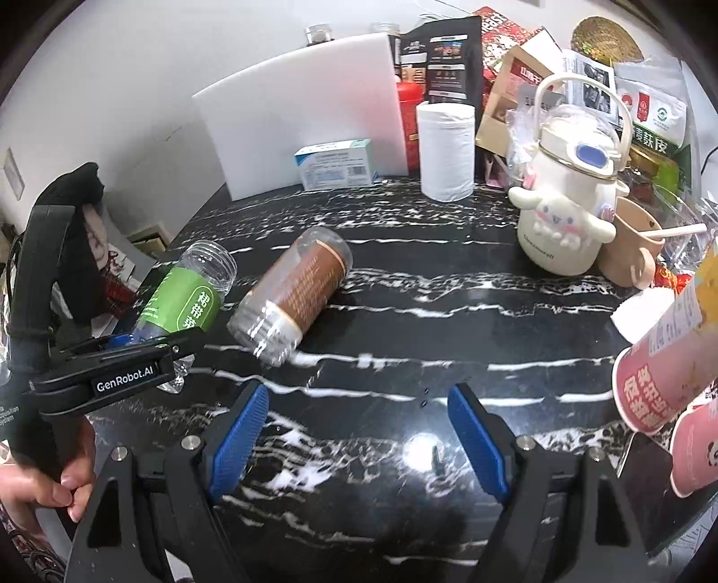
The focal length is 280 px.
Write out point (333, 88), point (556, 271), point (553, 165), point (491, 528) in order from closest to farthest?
1. point (491, 528)
2. point (553, 165)
3. point (556, 271)
4. point (333, 88)

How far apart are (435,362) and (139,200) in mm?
1156

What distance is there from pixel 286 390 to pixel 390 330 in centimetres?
10.4

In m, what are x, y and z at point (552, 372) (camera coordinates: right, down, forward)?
(0.160, 0.052, 0.181)

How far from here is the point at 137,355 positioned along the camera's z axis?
10.7cm

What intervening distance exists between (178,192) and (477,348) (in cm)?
98.3

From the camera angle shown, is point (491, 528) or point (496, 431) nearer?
point (496, 431)

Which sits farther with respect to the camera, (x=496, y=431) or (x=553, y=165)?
(x=553, y=165)

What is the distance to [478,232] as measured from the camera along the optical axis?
302 millimetres

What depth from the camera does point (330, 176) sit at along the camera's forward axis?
0.42 m

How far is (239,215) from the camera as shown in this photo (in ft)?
1.48

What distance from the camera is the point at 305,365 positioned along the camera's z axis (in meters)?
0.23

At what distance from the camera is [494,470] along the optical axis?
6.7 cm

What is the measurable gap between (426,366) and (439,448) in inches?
2.62

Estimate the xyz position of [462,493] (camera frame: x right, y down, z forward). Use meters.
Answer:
(0.070, 0.122, 0.144)

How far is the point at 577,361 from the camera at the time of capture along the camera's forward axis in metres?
0.18

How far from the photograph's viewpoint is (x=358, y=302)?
0.27 metres
